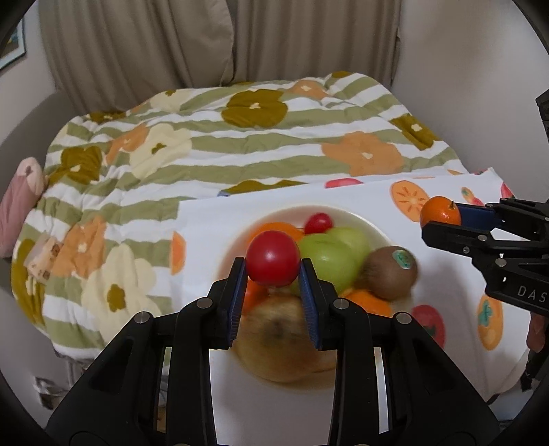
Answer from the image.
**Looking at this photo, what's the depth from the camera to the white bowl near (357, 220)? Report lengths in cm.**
22.4

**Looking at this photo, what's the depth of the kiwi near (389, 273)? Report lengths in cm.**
14.3

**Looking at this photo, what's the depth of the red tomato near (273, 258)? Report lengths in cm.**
10.6

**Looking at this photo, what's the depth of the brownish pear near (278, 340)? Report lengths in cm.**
12.4

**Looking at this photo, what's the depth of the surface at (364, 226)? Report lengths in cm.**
22.0

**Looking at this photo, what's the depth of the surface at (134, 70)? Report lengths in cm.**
77.5

